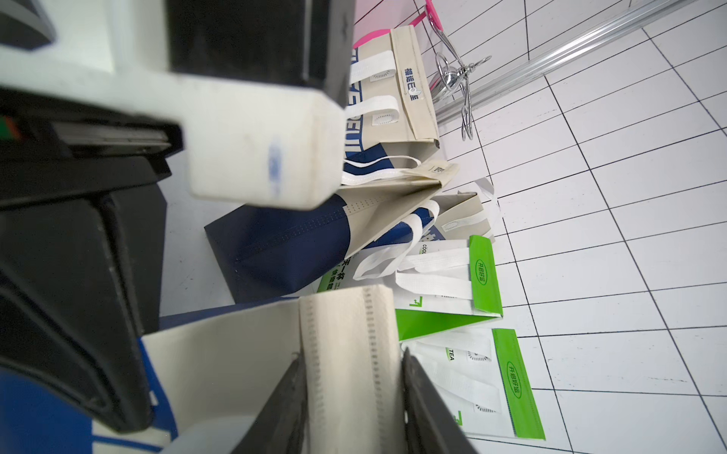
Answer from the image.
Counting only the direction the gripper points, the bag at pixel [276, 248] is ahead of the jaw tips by 0.162 m.
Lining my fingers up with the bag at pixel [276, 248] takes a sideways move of 0.081 m to the left.
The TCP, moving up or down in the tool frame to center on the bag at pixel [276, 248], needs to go 0.047 m down.
